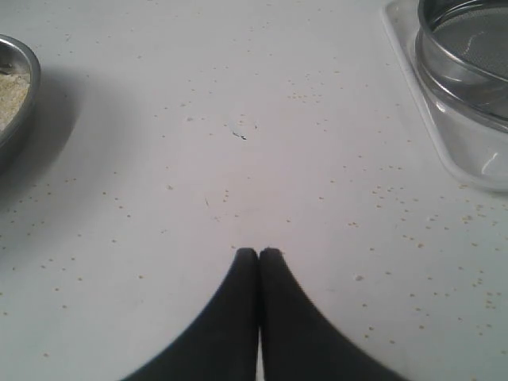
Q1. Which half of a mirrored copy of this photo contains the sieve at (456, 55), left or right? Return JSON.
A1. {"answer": "left"}

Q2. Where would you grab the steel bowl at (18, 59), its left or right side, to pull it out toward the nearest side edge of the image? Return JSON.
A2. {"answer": "left"}

